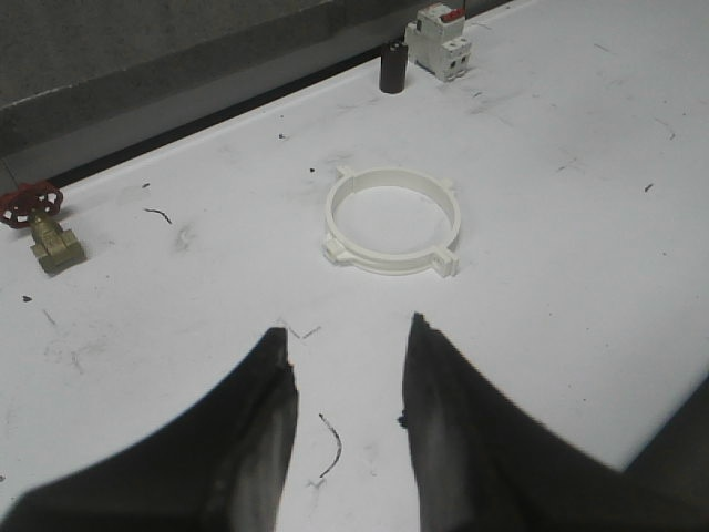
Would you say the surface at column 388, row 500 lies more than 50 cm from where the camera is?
no
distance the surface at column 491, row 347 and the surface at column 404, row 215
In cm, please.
15.1 cm
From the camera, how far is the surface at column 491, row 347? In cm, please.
40.9 cm
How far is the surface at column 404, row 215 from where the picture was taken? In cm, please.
50.4 cm
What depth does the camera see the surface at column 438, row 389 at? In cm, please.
9.7 cm
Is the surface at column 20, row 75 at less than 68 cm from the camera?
yes
